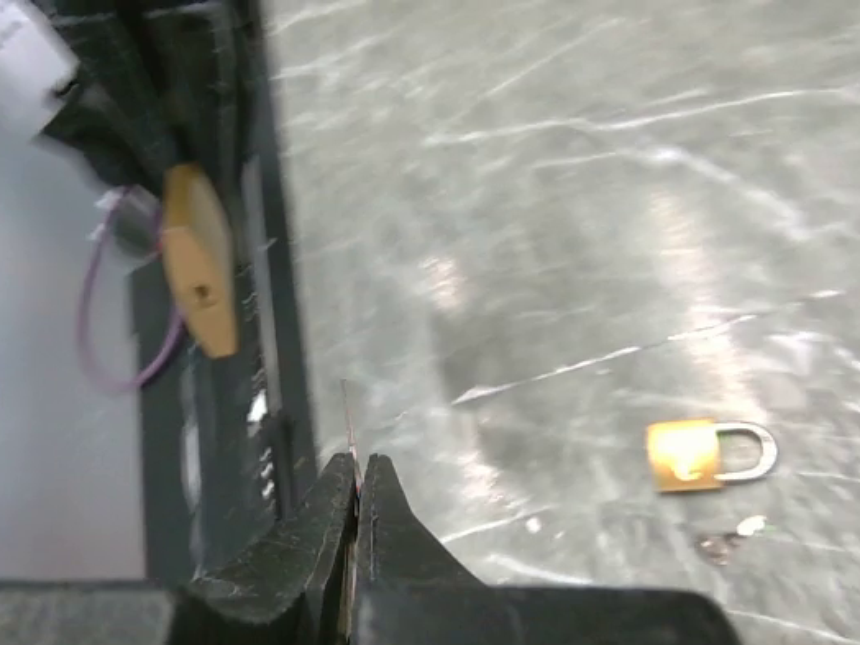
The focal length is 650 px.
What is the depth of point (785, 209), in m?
0.349
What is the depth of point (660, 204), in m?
0.380
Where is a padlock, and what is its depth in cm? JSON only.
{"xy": [680, 447], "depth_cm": 33.6}
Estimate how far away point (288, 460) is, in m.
0.456
